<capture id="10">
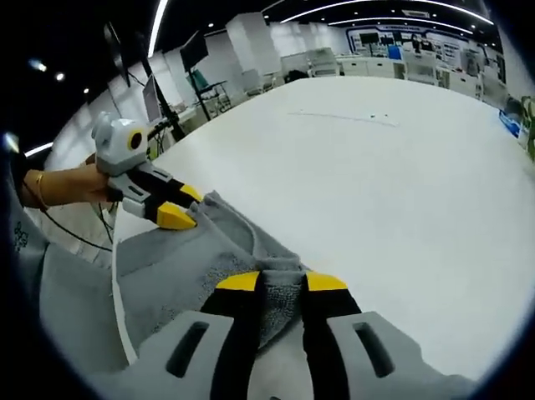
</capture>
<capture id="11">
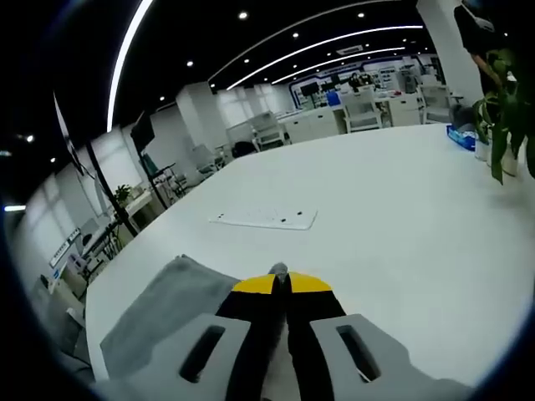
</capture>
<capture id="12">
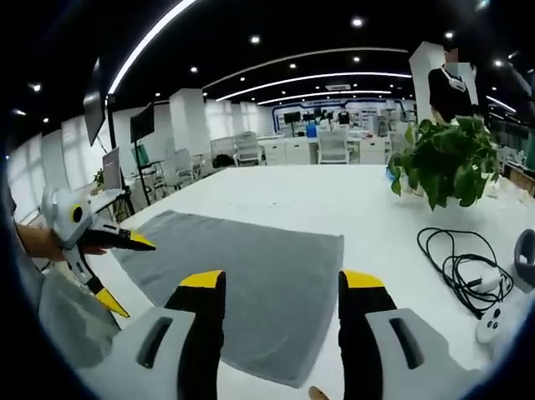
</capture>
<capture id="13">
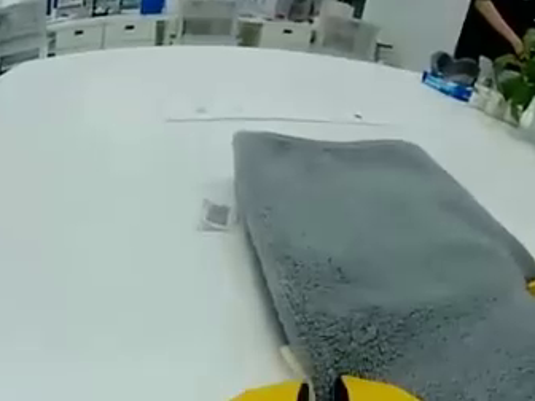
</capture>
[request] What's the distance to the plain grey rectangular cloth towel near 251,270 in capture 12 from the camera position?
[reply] 334 mm
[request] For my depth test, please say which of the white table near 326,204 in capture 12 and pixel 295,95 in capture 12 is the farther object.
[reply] Pixel 295,95 in capture 12
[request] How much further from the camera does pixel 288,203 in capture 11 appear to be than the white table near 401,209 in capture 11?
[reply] 157 mm
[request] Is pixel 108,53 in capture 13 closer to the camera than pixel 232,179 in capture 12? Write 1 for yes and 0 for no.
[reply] 1
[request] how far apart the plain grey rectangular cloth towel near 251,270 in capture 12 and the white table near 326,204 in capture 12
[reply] 344 mm
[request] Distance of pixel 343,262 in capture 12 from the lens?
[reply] 322 mm
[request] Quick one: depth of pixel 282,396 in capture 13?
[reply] 90 mm
